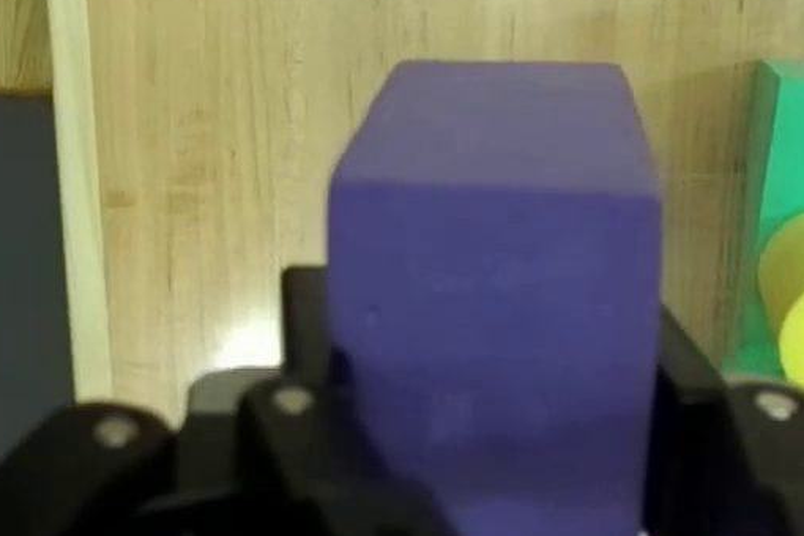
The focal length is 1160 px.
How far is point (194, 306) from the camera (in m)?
0.499
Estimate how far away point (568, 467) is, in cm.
13.9
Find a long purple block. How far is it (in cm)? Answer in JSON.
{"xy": [497, 194], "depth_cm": 13.3}
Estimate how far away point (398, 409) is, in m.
0.140
